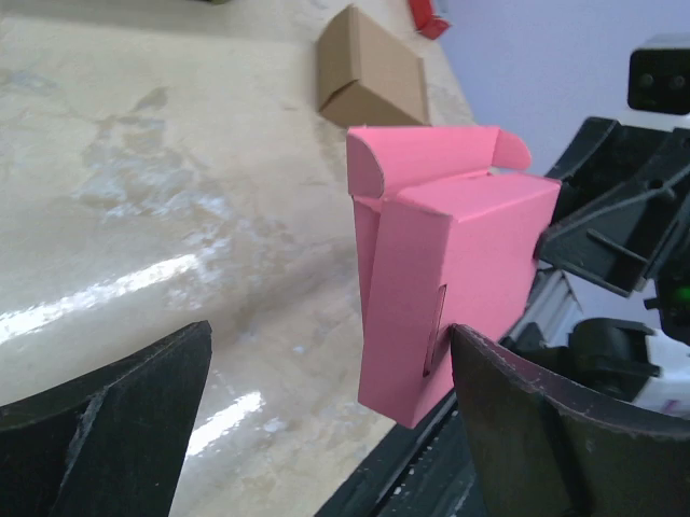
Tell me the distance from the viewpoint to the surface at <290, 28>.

approx. 17.6 inches

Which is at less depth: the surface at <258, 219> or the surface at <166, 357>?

the surface at <166, 357>

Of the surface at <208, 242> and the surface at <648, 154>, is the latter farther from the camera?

no

